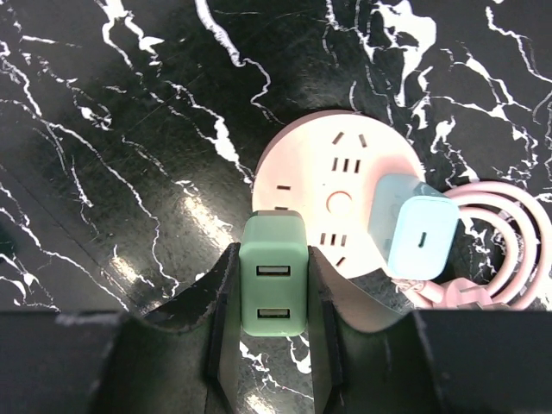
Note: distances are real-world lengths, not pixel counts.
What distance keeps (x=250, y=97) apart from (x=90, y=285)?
0.175 m

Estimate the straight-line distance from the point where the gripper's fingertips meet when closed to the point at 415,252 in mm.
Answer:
66

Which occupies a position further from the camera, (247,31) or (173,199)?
(173,199)

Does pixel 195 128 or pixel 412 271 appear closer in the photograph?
pixel 412 271

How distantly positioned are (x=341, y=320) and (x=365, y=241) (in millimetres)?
139

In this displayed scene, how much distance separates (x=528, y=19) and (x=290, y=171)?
161 millimetres

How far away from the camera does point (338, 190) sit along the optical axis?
0.192 metres

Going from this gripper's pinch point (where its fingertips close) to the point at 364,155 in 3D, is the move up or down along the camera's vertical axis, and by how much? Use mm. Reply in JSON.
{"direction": "up", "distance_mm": 50}

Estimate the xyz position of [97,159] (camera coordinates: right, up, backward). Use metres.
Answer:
(-0.115, 0.032, -0.213)

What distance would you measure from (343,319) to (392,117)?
16.8cm

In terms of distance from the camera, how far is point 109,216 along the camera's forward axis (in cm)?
22.6

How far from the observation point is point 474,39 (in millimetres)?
193

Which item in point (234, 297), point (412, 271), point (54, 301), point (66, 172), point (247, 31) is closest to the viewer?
point (234, 297)

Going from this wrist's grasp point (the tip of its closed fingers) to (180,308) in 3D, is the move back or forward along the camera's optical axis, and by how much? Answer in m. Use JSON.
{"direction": "back", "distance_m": 0.068}

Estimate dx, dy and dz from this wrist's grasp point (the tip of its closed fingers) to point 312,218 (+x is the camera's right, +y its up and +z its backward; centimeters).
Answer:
(2.1, 1.5, -4.8)

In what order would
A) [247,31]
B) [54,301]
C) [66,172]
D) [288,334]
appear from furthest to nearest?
[54,301], [66,172], [247,31], [288,334]

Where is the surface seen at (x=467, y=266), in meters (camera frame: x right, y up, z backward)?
(0.136, -0.041, -0.243)

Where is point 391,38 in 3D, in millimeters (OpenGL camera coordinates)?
(64, 99, -192)

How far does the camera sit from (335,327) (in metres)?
0.065

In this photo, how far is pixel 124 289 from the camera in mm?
244

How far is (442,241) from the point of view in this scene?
157 millimetres

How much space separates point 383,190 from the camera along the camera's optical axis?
0.181 metres

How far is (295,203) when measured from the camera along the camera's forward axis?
194 millimetres

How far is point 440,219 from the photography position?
0.152 metres

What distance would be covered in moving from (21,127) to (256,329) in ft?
0.640

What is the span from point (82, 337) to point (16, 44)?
0.755 ft
